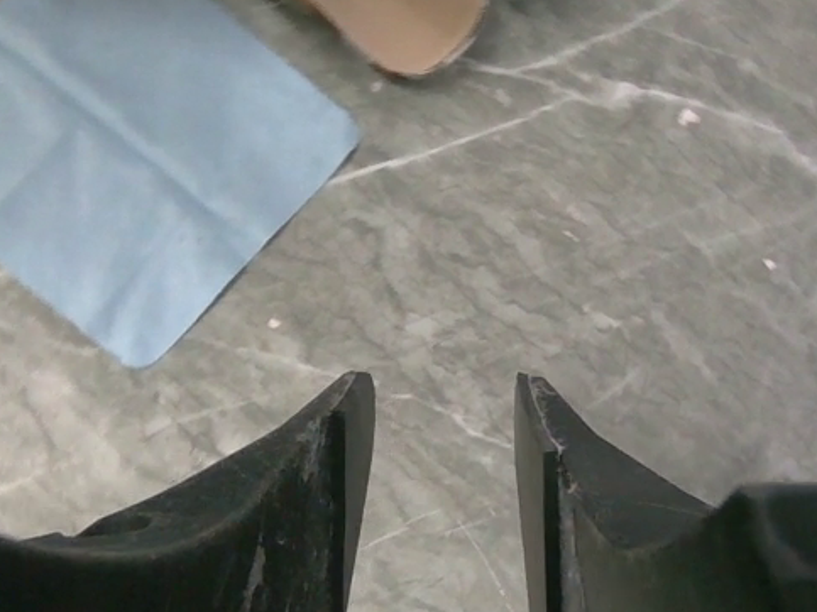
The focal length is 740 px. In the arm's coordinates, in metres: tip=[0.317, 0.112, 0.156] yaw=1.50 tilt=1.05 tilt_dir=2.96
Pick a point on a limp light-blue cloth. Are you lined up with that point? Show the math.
Limp light-blue cloth: pixel (112, 141)
Where the gripper would land if it went straight down: (391, 409)
Offset right in the image ≈ -0.112 m
Offset up in the image ≈ 0.103 m
Image right, in the arm's axes = (cos(yaw), sin(yaw)) = (cos(1.50), sin(1.50)) = (0.071, 0.997)
Image up, in the arm's axes = (-sin(yaw), cos(yaw)) = (-0.997, 0.071)
Move = offset right * image right + offset up * image up = -0.112 * (0.071, 0.997) + 0.103 * (-0.997, 0.071) = (-0.111, -0.104) m
Target = tip + move = (0.317, 0.112) + (-0.111, -0.104) = (0.206, 0.008) m
Length of the move = sqrt((-0.111)^2 + (-0.104)^2) = 0.152 m
Lined up (within 0.02 m)? 0.152 >= 0.02, so no
